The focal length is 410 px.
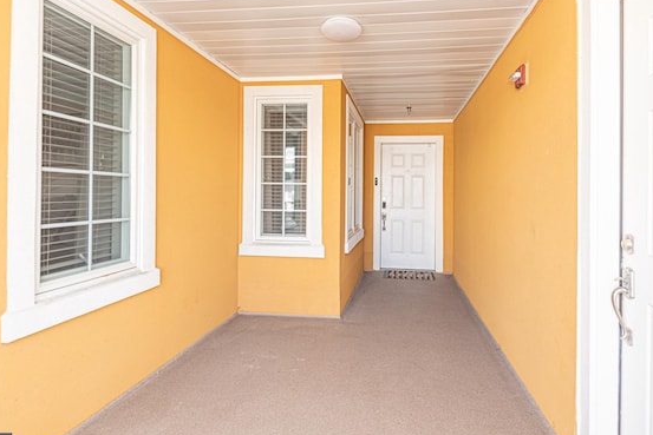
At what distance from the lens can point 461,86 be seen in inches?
161

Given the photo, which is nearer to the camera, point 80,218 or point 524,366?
point 80,218

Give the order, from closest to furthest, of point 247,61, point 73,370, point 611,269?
1. point 611,269
2. point 73,370
3. point 247,61

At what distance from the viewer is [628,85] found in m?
1.55

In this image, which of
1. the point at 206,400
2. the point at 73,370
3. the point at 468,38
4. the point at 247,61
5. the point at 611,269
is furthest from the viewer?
the point at 247,61

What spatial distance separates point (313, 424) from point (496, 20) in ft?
8.34

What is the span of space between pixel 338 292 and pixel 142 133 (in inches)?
88.7

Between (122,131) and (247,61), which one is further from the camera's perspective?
(247,61)

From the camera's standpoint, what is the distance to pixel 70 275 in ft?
6.49

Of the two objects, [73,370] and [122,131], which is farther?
[122,131]

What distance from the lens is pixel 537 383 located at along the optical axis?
2.24 meters

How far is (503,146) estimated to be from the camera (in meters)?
2.97

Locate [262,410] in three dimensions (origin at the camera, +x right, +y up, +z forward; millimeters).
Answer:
(-345, -1039, 2222)

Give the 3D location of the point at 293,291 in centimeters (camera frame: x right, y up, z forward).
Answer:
(-32, -70, 390)

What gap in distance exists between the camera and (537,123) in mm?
2226

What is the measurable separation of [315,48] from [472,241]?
8.13ft

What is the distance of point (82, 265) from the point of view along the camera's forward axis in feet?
6.77

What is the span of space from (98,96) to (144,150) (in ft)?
1.29

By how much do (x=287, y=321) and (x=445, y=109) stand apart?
331 centimetres

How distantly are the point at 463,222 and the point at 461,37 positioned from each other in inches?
101

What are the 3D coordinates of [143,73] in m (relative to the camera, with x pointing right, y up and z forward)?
(-1.09, 0.86, 2.39)

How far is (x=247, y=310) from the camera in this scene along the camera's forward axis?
13.0 feet

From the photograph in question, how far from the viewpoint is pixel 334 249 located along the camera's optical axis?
3.82 meters
